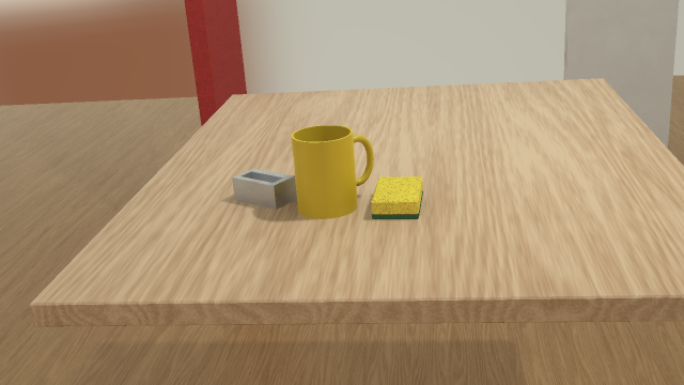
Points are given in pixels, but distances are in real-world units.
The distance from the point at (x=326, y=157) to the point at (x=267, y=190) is 0.117 m.
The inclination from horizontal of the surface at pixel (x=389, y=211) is 89 degrees.
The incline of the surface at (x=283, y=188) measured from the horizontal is 89 degrees.
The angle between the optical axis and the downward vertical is 70 degrees.
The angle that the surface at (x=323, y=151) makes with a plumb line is 0 degrees.
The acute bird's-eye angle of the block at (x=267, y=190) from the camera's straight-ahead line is 52 degrees.
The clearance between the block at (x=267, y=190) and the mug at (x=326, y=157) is 0.019 m.
